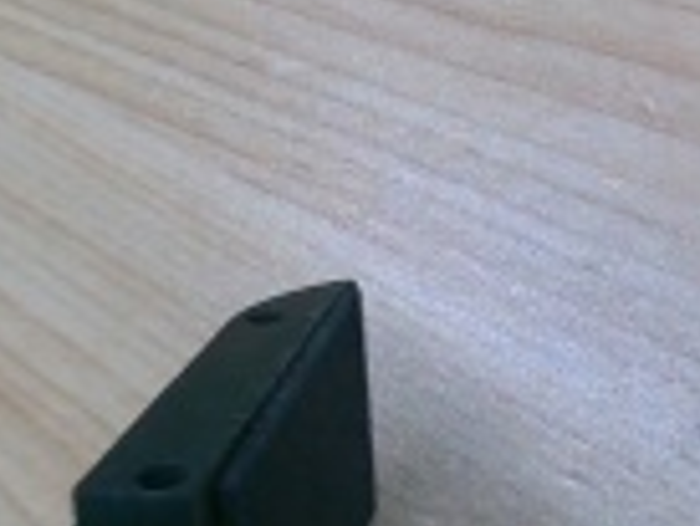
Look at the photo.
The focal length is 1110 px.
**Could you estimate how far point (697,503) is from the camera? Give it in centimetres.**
about 10.2 cm

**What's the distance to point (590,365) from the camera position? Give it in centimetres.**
about 11.2 cm

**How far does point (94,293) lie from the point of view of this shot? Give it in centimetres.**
about 12.8 cm

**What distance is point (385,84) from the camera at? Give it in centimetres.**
about 13.6 cm

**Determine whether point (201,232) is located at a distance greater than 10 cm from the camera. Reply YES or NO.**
YES

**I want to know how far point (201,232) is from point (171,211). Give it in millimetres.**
about 5 mm

